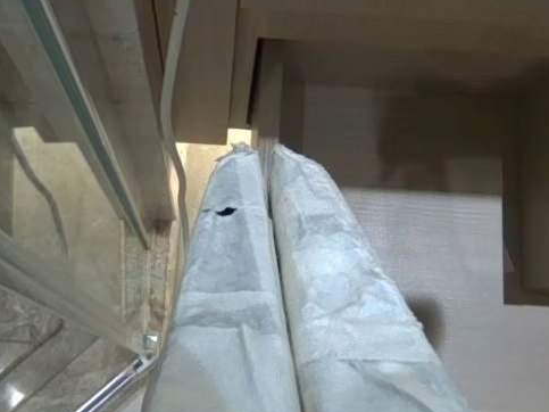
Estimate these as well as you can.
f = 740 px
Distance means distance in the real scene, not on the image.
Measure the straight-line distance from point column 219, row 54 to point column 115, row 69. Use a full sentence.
The actual distance between point column 219, row 54 and point column 115, row 69 is close to 9.8 cm.
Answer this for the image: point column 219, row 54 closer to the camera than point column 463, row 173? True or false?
True
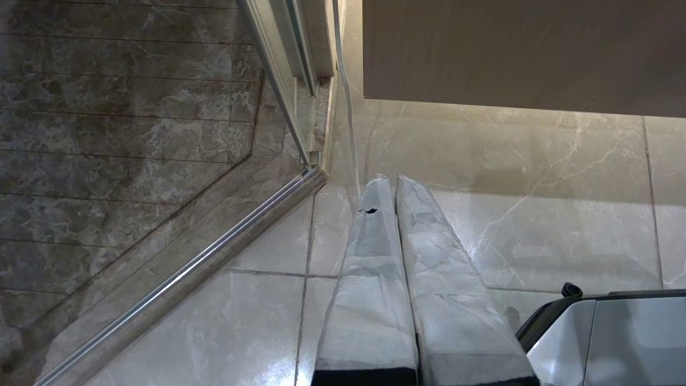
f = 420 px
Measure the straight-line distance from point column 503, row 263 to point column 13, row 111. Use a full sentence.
The actual distance between point column 503, row 263 and point column 13, row 111 is close to 79.5 cm.
